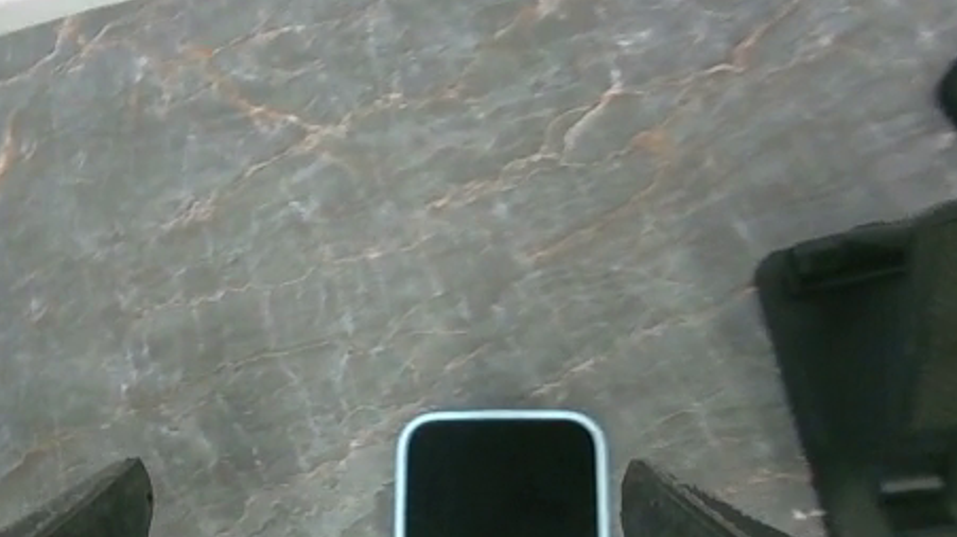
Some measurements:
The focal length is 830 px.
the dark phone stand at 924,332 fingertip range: 137 millimetres.
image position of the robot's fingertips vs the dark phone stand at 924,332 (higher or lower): Lower.
